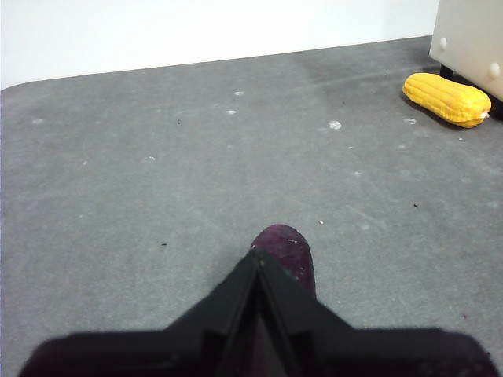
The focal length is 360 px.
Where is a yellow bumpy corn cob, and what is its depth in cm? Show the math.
Position in the image: (446, 97)
Endpoints: (439, 117), (452, 81)
Apparent size = √((452 − 439)² + (117 − 81)²) = 38 px
Physical size ≈ 4.8 cm
Depth = focal length × physical size / apparent size = 360 × 4.8 / 38 = 45.5 cm
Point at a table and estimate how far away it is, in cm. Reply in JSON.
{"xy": [158, 173], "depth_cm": 38.5}
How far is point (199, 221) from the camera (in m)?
0.316
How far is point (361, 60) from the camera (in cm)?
64.2
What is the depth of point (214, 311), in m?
0.087
